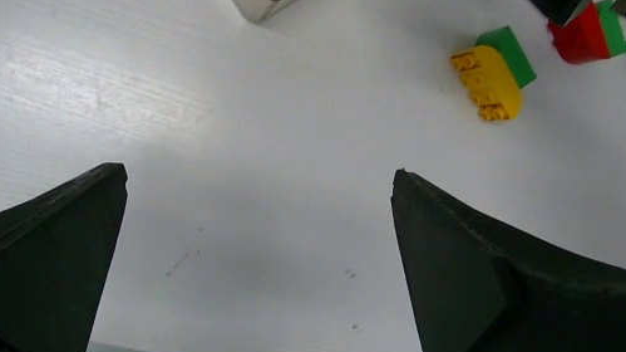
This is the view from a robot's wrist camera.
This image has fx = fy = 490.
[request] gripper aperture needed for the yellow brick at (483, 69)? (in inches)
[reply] 1.3in
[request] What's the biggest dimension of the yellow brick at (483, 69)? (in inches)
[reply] 2.4in
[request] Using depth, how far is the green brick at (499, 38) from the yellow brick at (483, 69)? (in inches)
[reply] 1.1in
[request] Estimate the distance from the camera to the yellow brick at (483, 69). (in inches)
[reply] 14.6in
